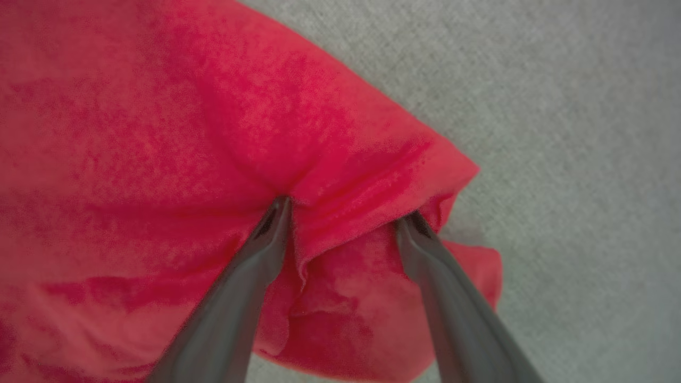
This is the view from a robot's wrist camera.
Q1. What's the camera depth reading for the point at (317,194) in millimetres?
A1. 95 millimetres

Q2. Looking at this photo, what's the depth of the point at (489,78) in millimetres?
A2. 90 millimetres

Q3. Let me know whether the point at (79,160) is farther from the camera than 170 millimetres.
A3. nope

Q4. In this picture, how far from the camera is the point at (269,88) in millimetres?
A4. 86 millimetres

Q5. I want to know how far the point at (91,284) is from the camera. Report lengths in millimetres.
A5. 100 millimetres

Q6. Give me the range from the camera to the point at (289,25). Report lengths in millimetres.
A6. 81 millimetres

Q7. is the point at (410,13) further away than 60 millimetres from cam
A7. yep

